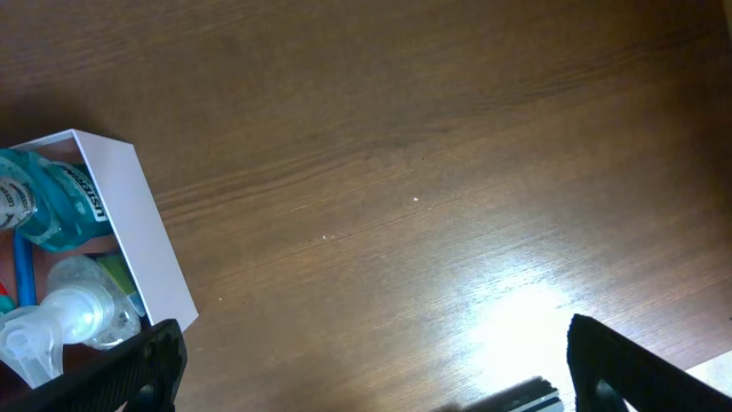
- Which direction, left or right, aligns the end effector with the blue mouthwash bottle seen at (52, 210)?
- left
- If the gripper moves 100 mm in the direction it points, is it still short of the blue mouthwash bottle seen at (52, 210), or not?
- yes
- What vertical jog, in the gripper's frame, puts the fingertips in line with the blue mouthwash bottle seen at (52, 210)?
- down: 34 mm
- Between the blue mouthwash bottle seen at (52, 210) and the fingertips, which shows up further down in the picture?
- the fingertips
